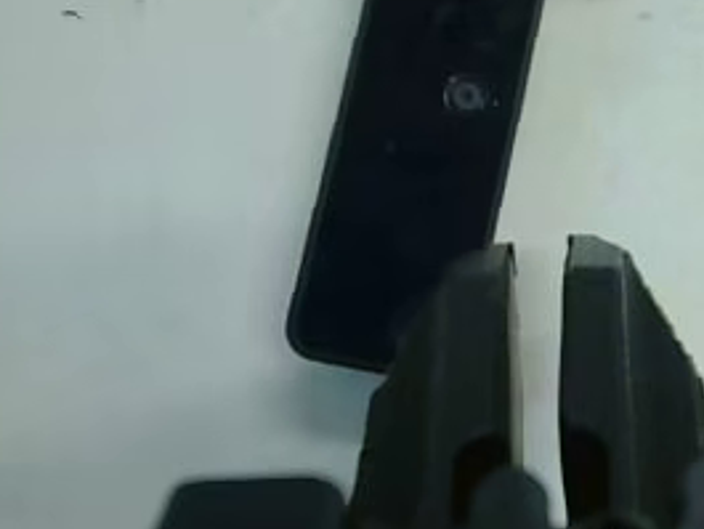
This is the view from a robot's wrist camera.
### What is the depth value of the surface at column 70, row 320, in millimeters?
Around 144 millimeters.

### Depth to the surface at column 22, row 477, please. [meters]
It's roughly 0.142 meters from the lens.

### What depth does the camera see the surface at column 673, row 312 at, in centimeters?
12.5 centimeters, roughly.

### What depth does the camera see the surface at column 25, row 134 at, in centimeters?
15.1 centimeters or so.

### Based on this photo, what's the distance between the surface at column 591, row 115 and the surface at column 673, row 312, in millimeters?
It's about 37 millimeters.

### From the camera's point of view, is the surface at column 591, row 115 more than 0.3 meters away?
No.

